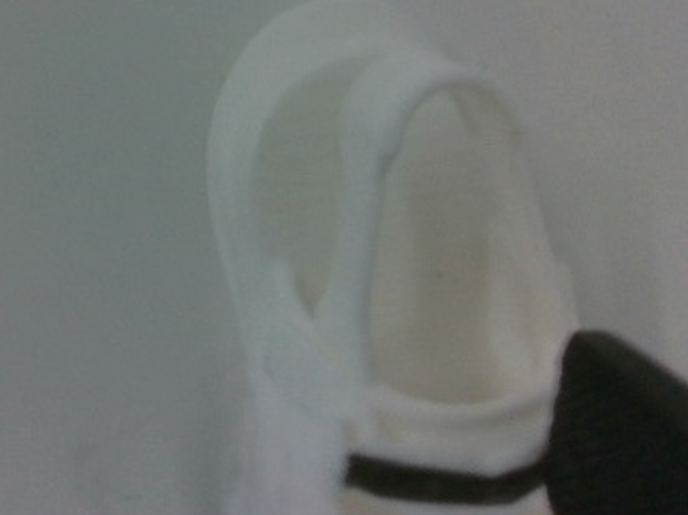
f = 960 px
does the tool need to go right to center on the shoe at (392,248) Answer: yes
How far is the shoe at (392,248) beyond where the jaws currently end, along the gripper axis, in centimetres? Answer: 6 cm
